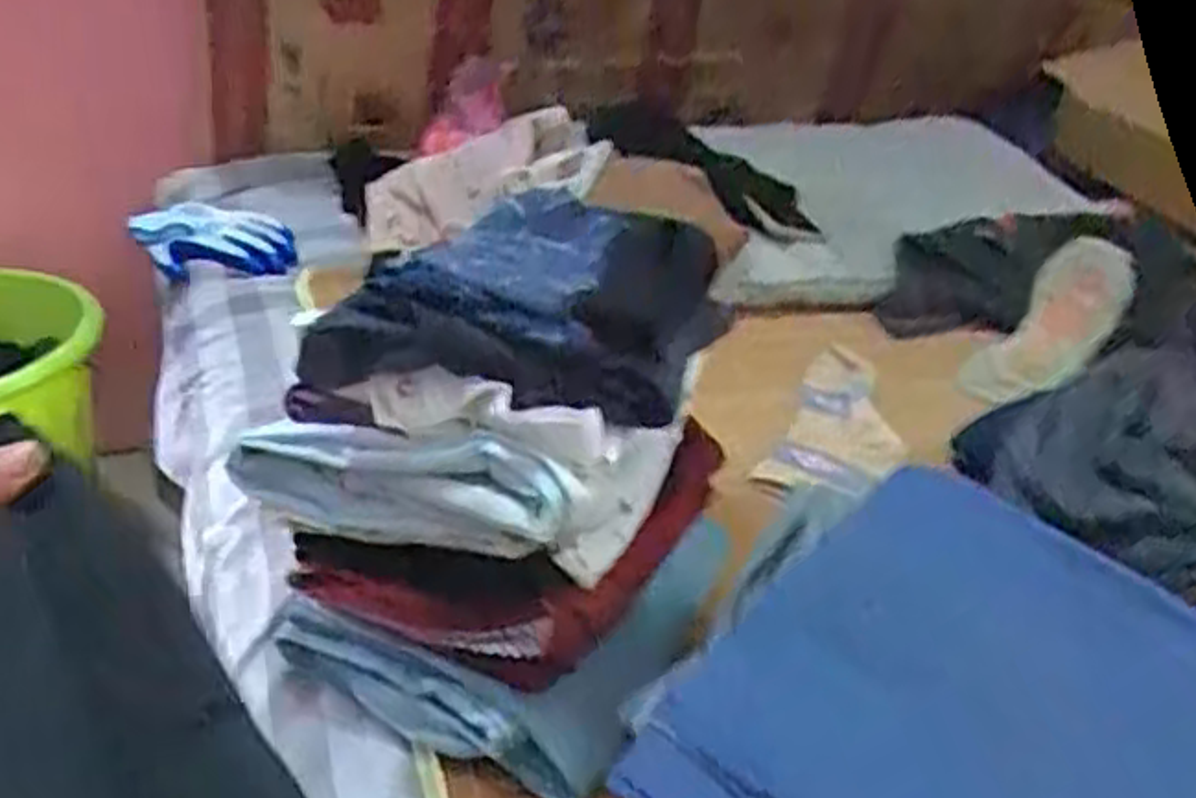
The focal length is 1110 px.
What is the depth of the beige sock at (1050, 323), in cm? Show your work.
Edges: (1118, 246), (991, 405)
Actual size ≈ 19.9 cm
Size in the image = √((1118 - 991)² + (405 - 246)²) = 203 px
Distance from the camera = focal length · actual size / size in the image = 1110 · 19.9 / 203 = 108.8 cm
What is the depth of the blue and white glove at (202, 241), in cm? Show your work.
Edges: (135, 241), (294, 232)
Actual size ≈ 17.1 cm
Size in the image = √((294 - 135)² + (241 - 232)²) = 159 px
Distance from the camera = focal length · actual size / size in the image = 1110 · 17.1 / 159 = 119.4 cm
